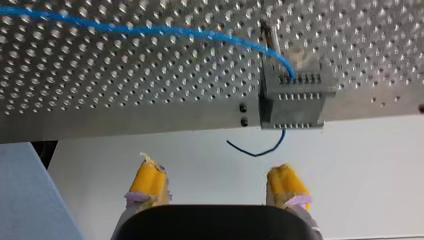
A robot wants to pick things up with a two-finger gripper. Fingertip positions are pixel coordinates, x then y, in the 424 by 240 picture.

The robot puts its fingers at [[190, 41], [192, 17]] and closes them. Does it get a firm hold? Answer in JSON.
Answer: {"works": false, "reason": "misses"}

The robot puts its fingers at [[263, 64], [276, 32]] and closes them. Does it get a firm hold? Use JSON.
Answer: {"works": false, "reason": "misses"}

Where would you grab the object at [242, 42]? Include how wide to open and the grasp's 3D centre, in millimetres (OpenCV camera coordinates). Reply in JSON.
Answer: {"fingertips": [[216, 49], [232, 21]], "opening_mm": 36, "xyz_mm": [12, -97, 315]}

